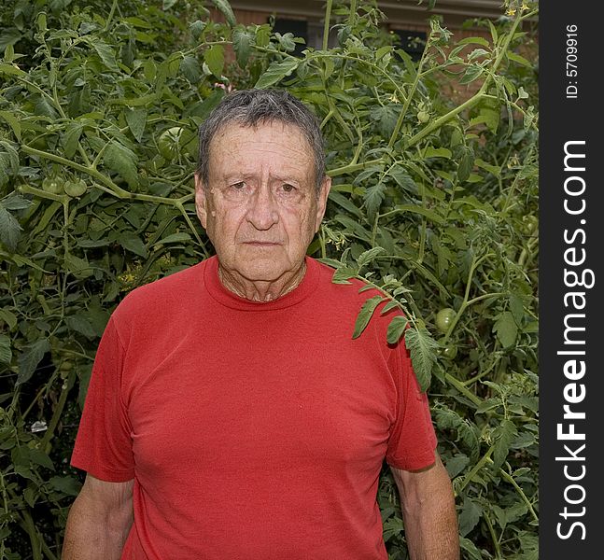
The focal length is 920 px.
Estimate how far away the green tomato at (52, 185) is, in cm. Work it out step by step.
Opposite edges: (42, 185), (63, 185)
True size ≈ 4.2 cm
Size in pixels = 63 - 42 = 21 px
Depth = focal length * true size / size in pixels = 920 * 4.2 / 21 = 184.0 cm
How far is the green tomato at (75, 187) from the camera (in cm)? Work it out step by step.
Opposite edges: (63, 188), (87, 188)
True size ≈ 4.6 cm
Size in pixels = 87 - 63 = 24 px
Depth = focal length * true size / size in pixels = 920 * 4.6 / 24 = 176.3 cm
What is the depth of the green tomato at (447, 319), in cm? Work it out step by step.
Opposite edges: (453, 309), (440, 331)
True size ≈ 5.6 cm
Size in pixels = sqrt((453 - 440)^2 + (331 - 309)^2) = 26 px
Depth = focal length * true size / size in pixels = 920 * 5.6 / 26 = 198.2 cm
